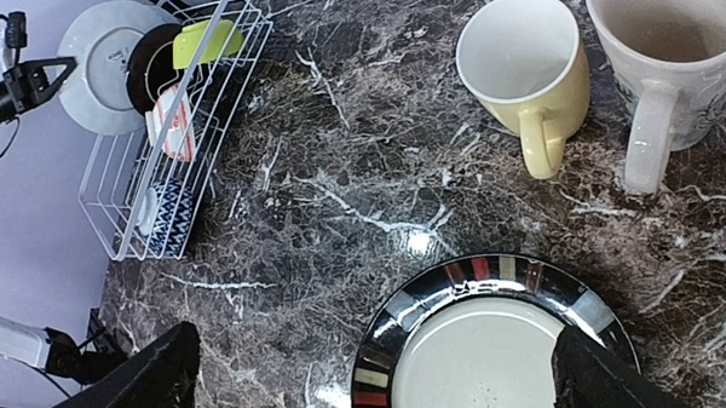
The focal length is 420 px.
> In the camera's view, which way, left or right, should the cream mug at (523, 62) be pushed to move it toward the gripper?
(A) right
(B) left
(B) left
> Suppose a camera move to centre the cream mug is too large. Which side of centre will the cream mug end up on, left or right?
(A) left
(B) right
(A) left
